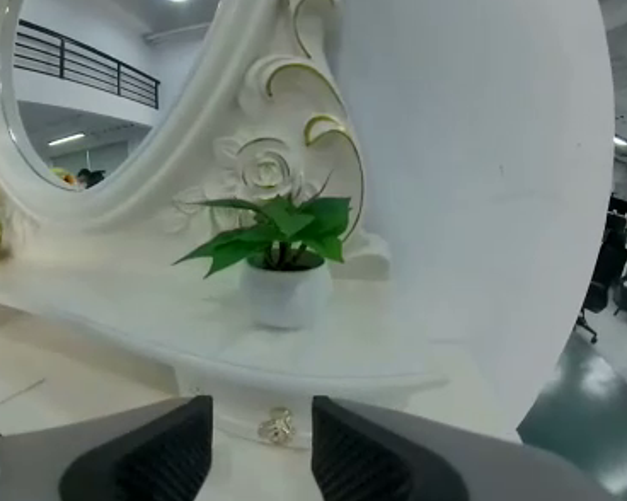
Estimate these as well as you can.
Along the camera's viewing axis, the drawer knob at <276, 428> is 6.3 inches out.
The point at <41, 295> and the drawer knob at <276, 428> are 10.3 inches apart.
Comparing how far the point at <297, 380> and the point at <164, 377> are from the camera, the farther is the point at <164, 377>.
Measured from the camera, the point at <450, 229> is 9.8 inches away.
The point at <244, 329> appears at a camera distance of 6.4 inches.
